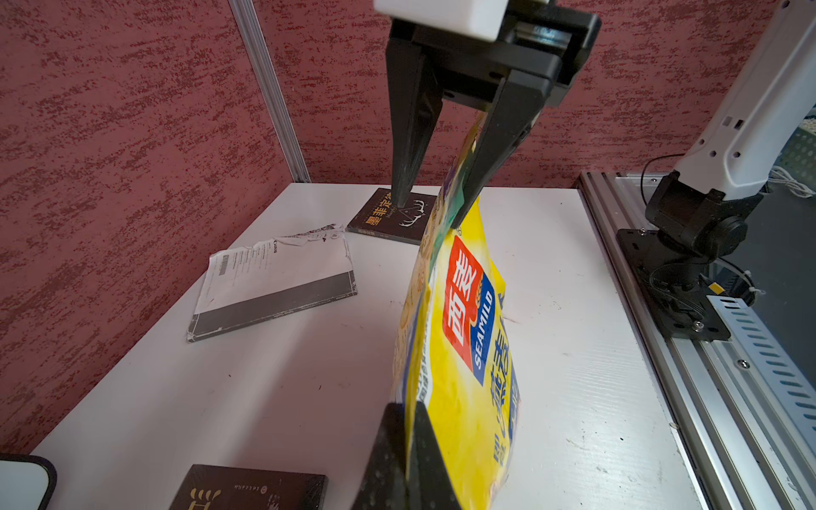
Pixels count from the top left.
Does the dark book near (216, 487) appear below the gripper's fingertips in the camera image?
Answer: Yes.
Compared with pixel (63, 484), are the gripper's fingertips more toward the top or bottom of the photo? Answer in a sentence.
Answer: The gripper's fingertips are closer to the top edge than pixel (63, 484).
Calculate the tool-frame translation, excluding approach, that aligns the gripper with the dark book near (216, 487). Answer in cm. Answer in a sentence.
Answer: To center the dark book near (216, 487) on the tool axis, the gripper moves 18.6 centimetres to the left and 23.3 centimetres down.
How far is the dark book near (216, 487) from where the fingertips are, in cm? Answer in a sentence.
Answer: From the end effector fingertips to the dark book near (216, 487) it is 31.2 centimetres.
